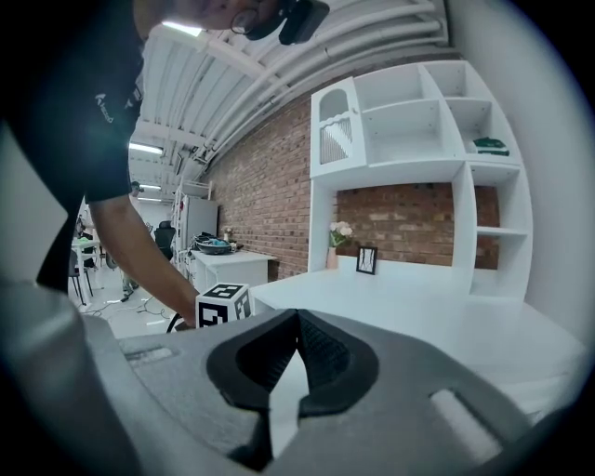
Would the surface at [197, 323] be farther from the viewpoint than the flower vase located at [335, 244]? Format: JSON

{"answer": false}

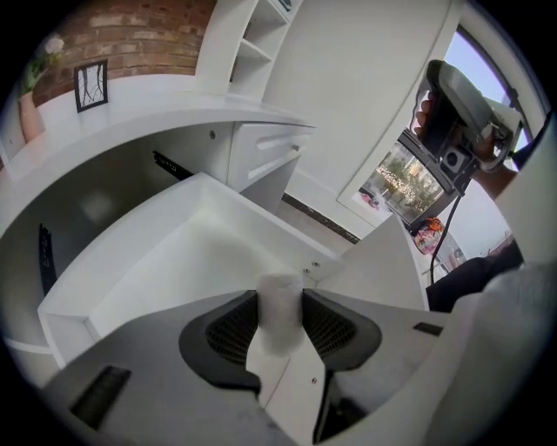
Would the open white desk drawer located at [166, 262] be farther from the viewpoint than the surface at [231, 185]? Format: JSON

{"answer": false}

